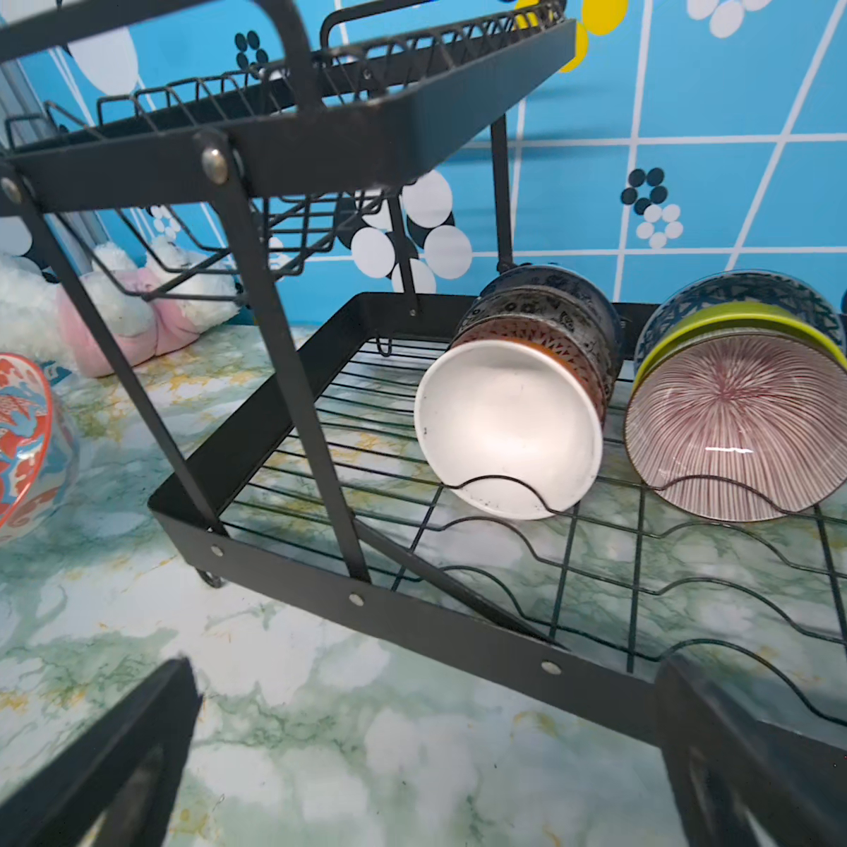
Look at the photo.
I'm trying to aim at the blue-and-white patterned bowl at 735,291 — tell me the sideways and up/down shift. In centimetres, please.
19 to the right; 2 up
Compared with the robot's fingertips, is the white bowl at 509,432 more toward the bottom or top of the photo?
top
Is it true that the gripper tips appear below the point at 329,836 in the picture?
no
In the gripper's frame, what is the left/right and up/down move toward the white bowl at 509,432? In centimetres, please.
7 to the right; 7 down
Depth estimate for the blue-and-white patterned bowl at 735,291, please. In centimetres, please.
29
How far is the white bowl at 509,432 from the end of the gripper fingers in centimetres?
25
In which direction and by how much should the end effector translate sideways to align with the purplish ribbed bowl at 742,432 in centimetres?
20 to the right
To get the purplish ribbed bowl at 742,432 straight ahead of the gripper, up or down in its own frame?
down
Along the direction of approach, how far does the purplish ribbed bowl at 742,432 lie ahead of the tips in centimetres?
19
